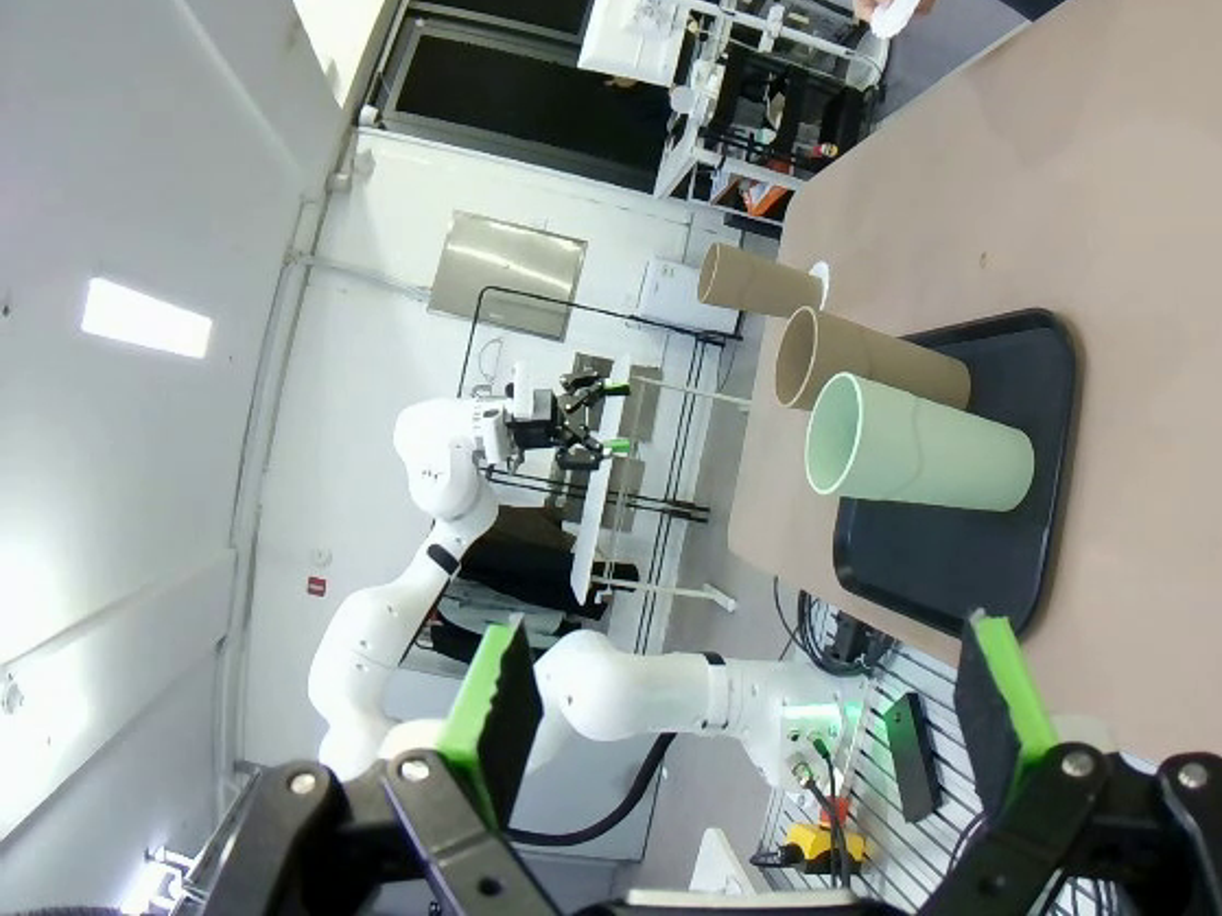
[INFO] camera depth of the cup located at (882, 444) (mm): 510
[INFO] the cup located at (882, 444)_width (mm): 71
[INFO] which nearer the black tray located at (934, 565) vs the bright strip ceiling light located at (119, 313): black tray
